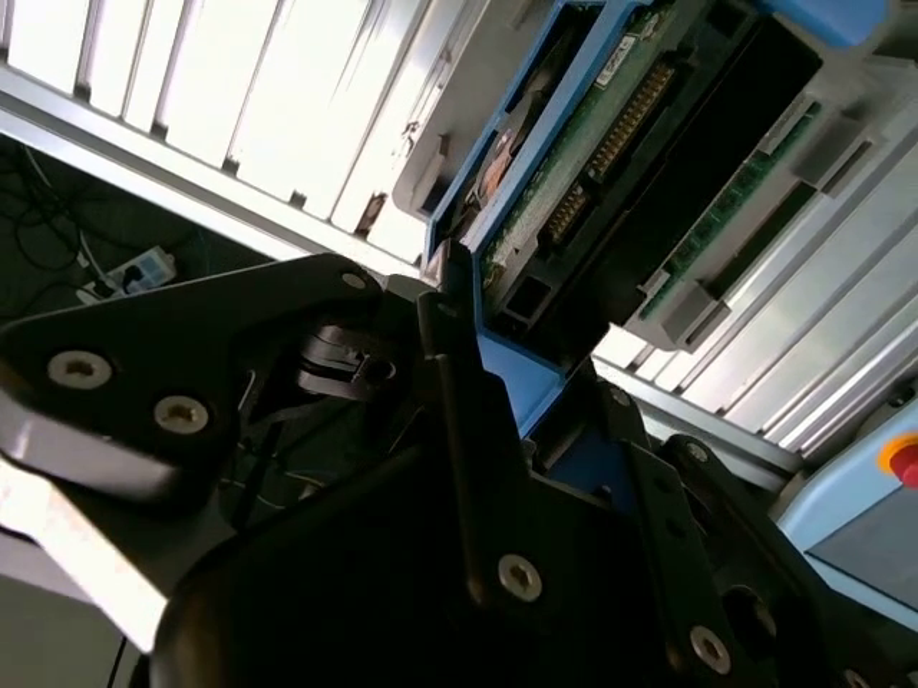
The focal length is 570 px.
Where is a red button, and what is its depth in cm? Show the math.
Position in the image: (904, 462)
Endpoints: (903, 447), (903, 485)
Span in pixels = 485 - 447 = 38 px
True span ≈ 2.4 cm
Distance from the camera = focal length * true span / span in pixels = 570 * 2.4 / 38 = 36.0 cm
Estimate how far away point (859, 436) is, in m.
0.40
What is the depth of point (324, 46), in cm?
28.3
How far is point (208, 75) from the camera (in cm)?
28.9
